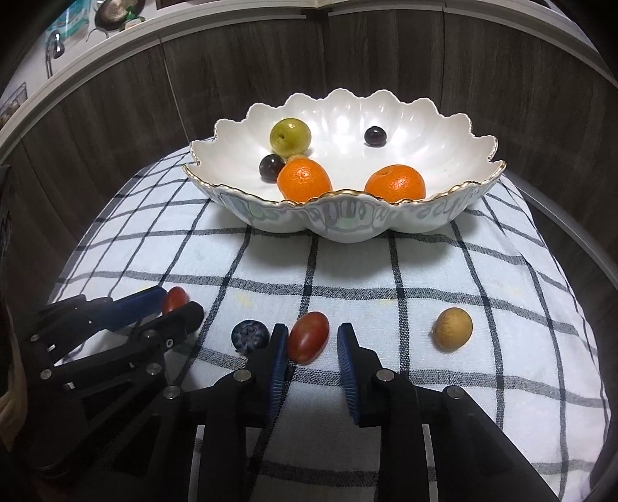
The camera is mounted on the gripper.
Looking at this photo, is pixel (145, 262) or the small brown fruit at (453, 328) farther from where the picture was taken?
pixel (145, 262)
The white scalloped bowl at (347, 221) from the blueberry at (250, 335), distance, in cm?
8
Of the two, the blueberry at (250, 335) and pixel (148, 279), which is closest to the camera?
blueberry at (250, 335)
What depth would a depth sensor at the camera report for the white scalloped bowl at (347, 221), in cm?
11
